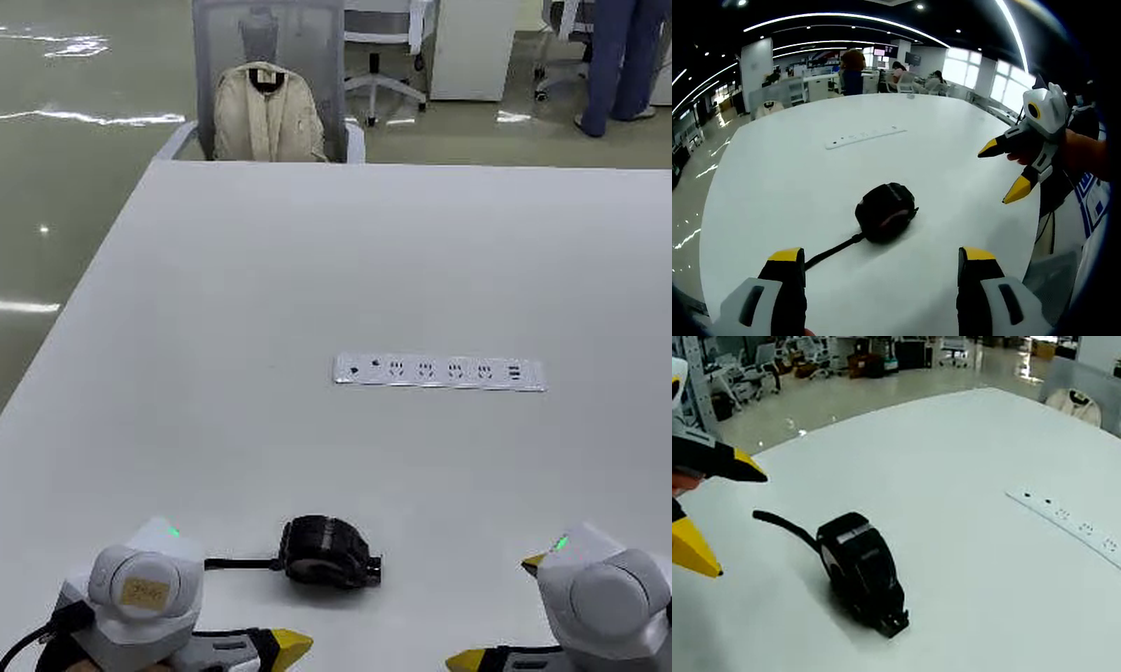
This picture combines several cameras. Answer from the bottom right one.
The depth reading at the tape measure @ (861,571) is 235 mm.
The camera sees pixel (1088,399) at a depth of 1208 mm.
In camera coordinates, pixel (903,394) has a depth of 3510 mm.
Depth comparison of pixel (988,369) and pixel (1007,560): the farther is pixel (988,369).
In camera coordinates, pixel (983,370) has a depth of 4770 mm.
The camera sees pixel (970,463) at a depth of 512 mm.
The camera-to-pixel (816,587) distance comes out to 304 mm.
